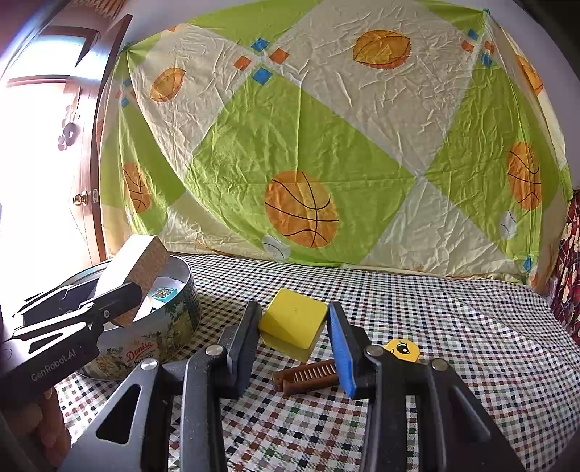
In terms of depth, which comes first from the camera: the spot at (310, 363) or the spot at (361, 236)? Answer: Between the spot at (310, 363) and the spot at (361, 236), the one closer to the camera is the spot at (310, 363).
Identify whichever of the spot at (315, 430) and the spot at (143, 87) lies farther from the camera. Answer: Between the spot at (315, 430) and the spot at (143, 87), the greater distance from the camera belongs to the spot at (143, 87).
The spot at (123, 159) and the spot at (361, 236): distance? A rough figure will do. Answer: distance from the spot at (123, 159) to the spot at (361, 236) is roughly 731 mm
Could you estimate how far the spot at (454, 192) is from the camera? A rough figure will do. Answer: In camera coordinates, the spot at (454, 192) has a depth of 348 mm.
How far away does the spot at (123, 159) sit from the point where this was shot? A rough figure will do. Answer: The z-distance from the camera to the spot at (123, 159) is 513 mm.
